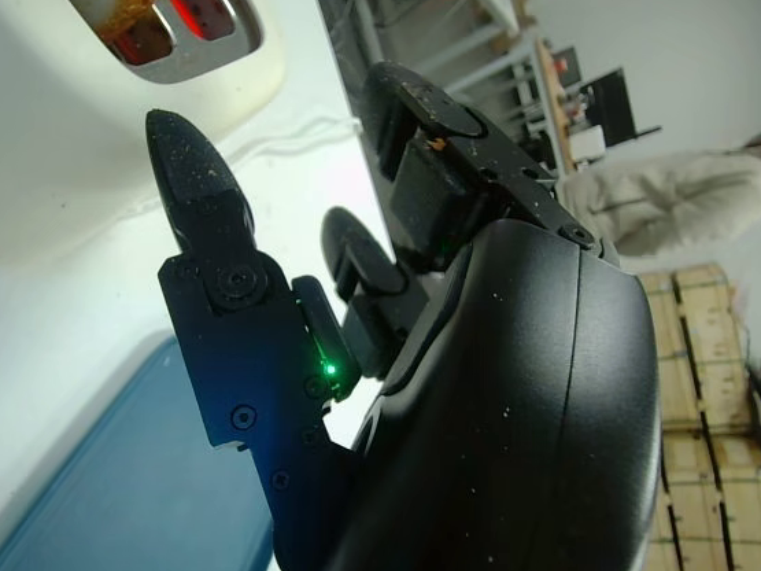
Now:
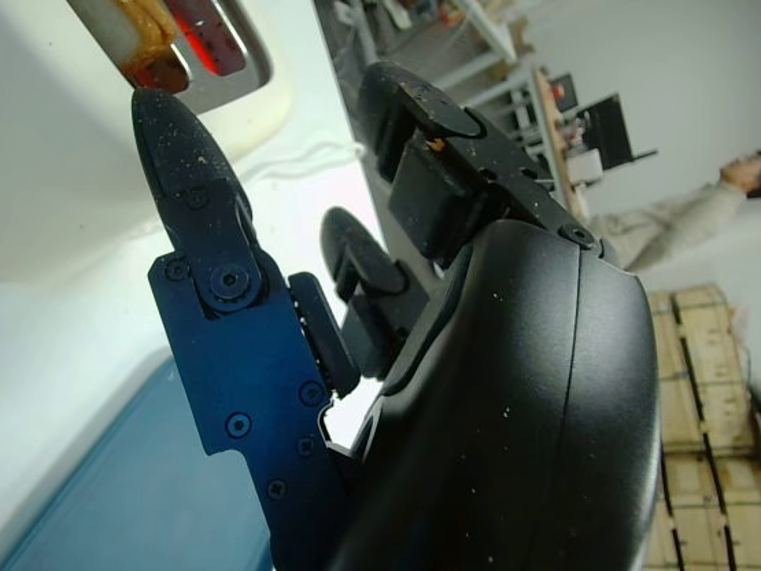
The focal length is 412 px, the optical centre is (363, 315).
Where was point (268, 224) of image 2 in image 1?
[264, 203]
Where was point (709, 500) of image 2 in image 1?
[705, 477]
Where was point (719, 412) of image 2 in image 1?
[717, 390]
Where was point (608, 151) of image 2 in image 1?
[611, 128]
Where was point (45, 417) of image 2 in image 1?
[37, 405]
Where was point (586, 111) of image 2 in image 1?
[589, 86]
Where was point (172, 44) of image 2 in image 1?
[153, 5]
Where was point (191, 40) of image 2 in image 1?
[175, 2]
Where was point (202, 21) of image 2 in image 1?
out of view
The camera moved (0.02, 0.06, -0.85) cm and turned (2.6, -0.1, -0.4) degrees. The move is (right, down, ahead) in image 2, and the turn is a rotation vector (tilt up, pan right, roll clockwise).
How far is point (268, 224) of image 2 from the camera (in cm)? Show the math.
In image 1: (264, 203)
Lens distortion: small
Corrected for the turn = (264, 203) rotated by (-2.6, 0.1, 0.4) degrees = (267, 222)
Disparity in y = 222 - 224 = -2 px, too small to triangulate
Estimated depth ~ 39.0 cm
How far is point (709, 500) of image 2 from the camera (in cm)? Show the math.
In image 1: (705, 477)
Lens distortion: small
Corrected for the turn = (705, 477) rotated by (-2.6, 0.1, 0.4) degrees = (712, 502)
Disparity in x = 712 - 709 = 3 px, too small to triangulate
Estimated depth ~ 222.9 cm
